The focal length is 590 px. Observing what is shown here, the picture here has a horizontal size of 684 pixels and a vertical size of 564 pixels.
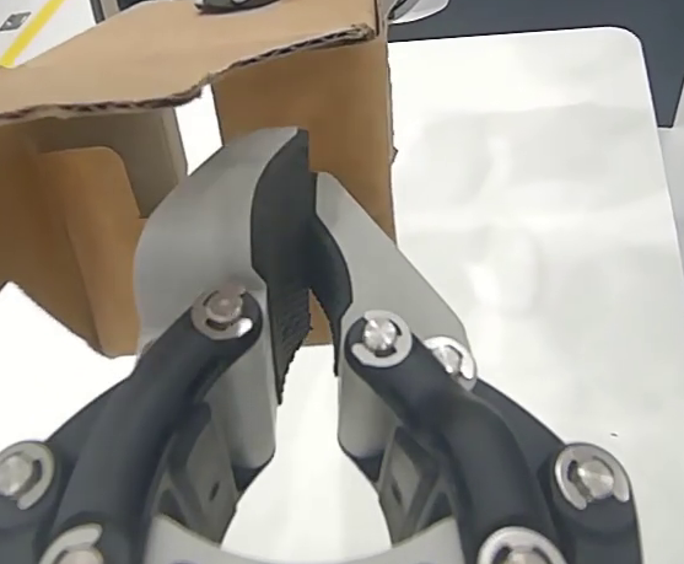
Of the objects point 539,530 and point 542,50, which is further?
point 542,50

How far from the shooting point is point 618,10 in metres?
1.035

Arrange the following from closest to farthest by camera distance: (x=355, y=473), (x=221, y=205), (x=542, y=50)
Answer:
(x=221, y=205) → (x=355, y=473) → (x=542, y=50)

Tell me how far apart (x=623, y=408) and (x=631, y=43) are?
1.154 feet

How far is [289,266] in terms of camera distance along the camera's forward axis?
0.112 metres

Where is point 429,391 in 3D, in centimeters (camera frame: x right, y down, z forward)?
(1.2, 1.4, 8.4)

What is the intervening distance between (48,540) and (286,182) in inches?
2.63

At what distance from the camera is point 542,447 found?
0.274 feet

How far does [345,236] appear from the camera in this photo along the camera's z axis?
0.367 ft

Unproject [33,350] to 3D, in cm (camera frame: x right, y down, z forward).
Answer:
(-27.0, 6.1, 51.4)

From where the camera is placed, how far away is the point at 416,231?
49.1 centimetres

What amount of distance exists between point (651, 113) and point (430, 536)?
0.524 metres

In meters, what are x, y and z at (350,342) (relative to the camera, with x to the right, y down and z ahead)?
(0.001, 0.009, 0.090)

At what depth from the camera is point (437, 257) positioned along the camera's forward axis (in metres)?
0.475

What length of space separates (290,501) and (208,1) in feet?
1.122

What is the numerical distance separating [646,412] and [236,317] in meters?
0.369

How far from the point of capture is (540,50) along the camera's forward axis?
56.3cm

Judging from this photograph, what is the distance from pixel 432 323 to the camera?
0.095 metres

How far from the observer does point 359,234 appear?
11.3 centimetres

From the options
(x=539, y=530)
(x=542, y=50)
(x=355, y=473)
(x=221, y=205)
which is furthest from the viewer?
(x=542, y=50)

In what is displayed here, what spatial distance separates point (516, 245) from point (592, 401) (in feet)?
0.413

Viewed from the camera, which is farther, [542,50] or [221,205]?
[542,50]
